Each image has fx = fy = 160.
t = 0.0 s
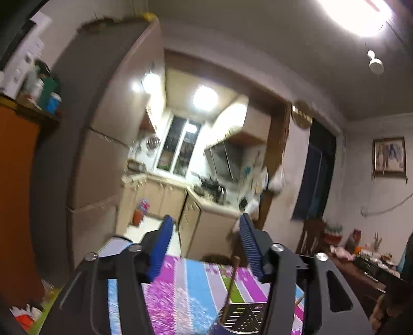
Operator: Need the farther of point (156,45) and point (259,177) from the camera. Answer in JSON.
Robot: {"answer": "point (259,177)"}
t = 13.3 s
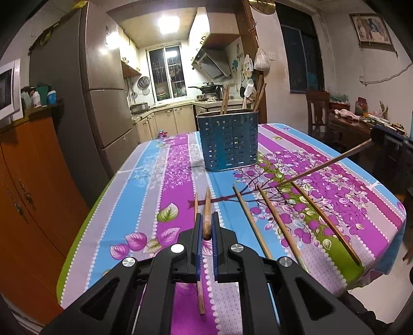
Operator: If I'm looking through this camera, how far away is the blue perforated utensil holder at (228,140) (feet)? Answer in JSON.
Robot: {"answer_ft": 1.2}
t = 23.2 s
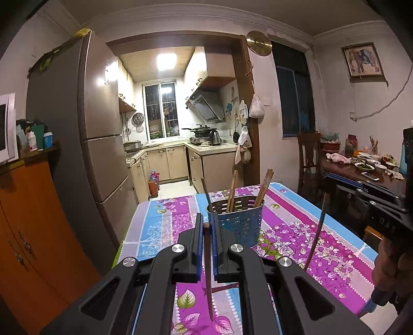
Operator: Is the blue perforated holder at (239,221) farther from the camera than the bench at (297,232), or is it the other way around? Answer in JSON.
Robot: {"answer": "bench"}
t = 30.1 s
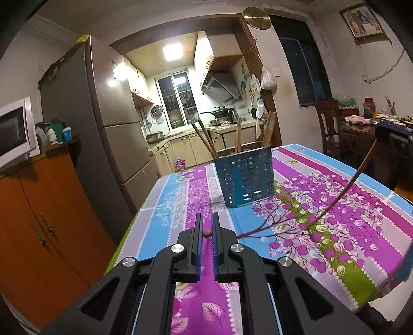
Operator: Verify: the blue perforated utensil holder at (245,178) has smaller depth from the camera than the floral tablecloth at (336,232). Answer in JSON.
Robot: {"answer": false}
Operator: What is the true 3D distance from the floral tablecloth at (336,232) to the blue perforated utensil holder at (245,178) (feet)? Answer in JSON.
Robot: {"answer_ft": 0.8}
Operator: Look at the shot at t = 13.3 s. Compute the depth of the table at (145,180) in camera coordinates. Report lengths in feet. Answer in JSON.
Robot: {"answer_ft": 1.4}
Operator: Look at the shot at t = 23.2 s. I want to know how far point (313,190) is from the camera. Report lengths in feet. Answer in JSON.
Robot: {"answer_ft": 5.3}
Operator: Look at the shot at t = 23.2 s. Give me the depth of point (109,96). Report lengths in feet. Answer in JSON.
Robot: {"answer_ft": 2.9}
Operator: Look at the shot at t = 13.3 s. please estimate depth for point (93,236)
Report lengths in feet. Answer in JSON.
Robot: {"answer_ft": 0.8}
